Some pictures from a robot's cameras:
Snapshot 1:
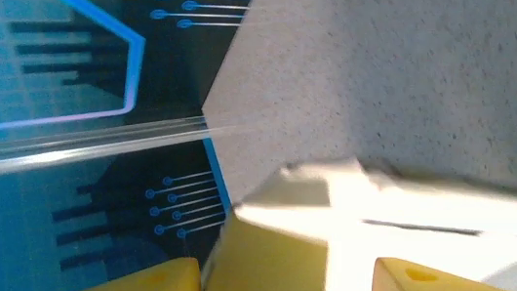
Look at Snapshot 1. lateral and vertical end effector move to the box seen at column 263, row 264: Left 0.005 metres, then up 0.004 metres
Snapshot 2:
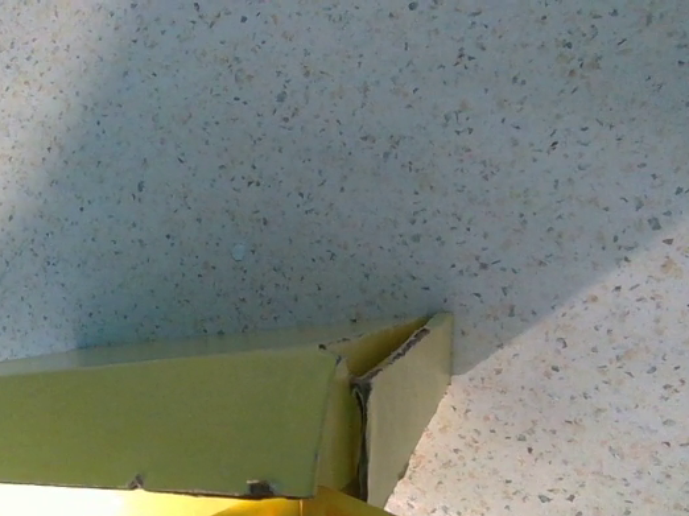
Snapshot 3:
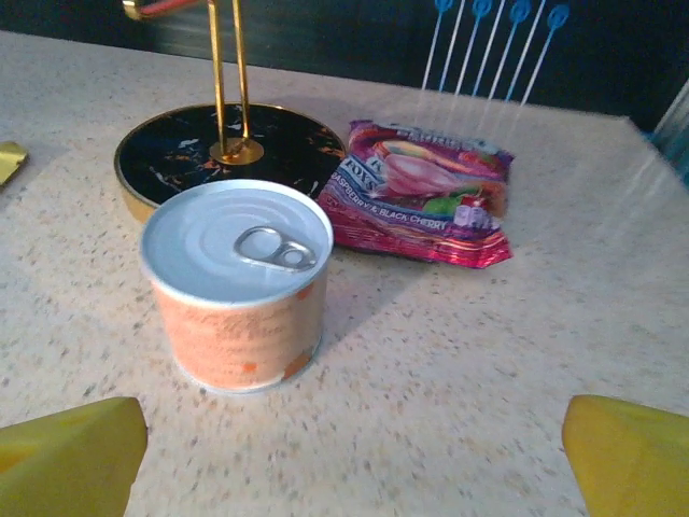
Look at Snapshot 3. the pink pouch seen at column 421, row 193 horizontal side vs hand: Right
